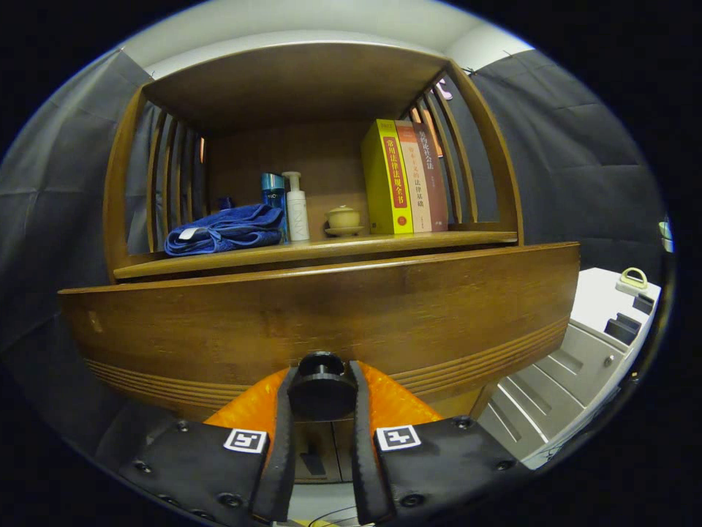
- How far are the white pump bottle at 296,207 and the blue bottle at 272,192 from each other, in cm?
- 7.0 cm
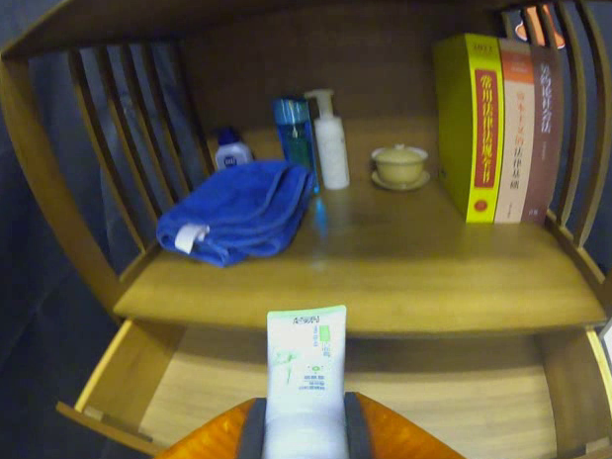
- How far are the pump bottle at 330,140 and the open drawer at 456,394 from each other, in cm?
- 43.7 cm
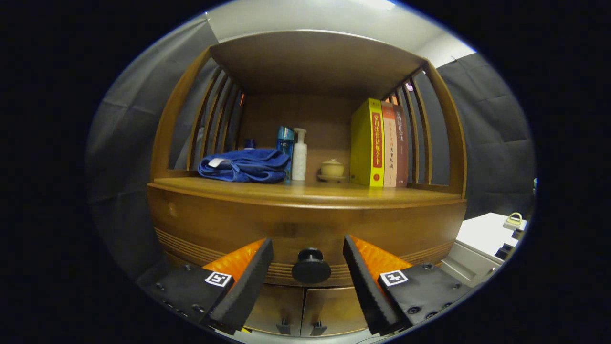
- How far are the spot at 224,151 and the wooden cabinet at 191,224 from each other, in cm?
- 33.9 cm
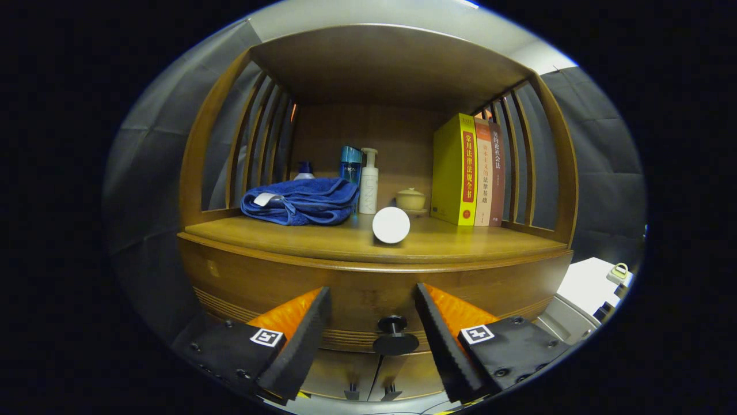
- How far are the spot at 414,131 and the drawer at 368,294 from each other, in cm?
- 51.8 cm
